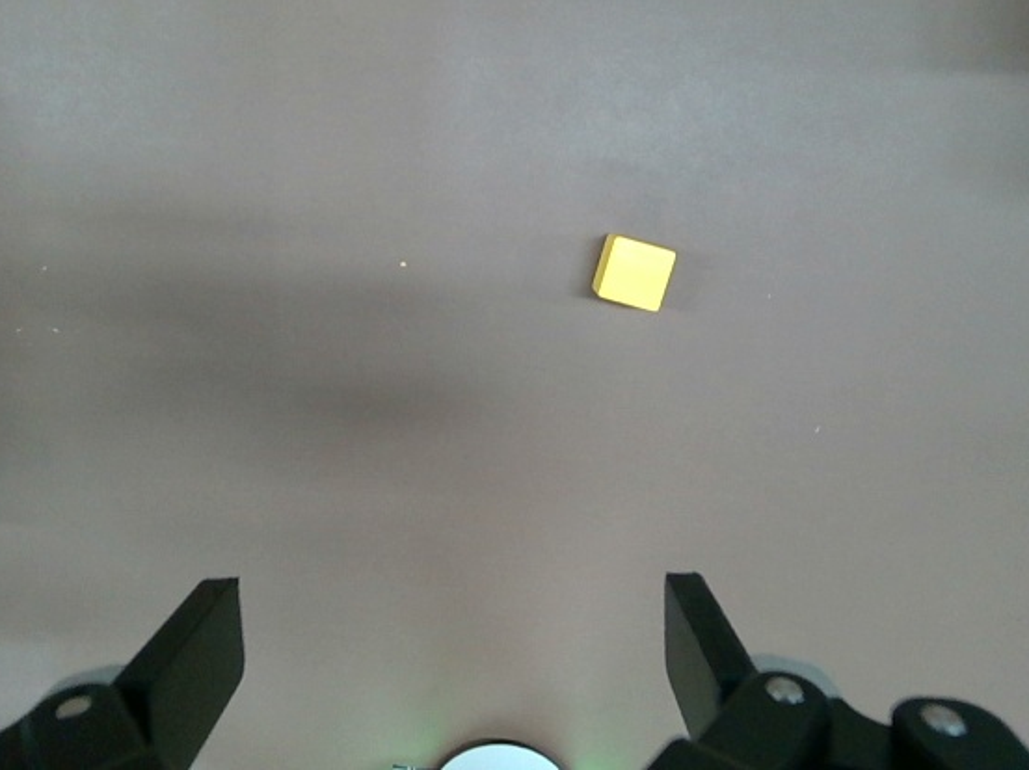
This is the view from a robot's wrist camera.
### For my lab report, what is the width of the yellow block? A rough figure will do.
It measures about 5 centimeters.

